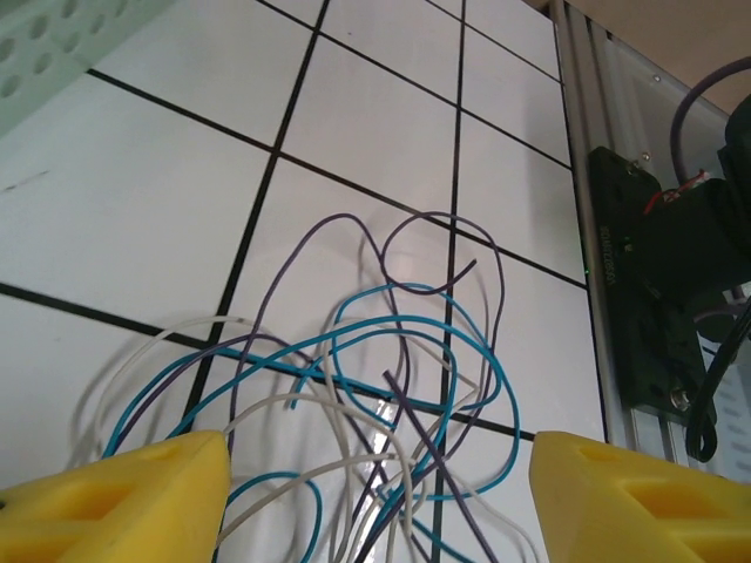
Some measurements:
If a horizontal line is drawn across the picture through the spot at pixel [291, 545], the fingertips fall above it.
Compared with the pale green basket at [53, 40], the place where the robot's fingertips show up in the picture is lower.
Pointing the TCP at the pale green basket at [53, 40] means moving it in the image up.
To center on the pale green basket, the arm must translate left.
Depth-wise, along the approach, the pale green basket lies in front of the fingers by 10.7 centimetres.
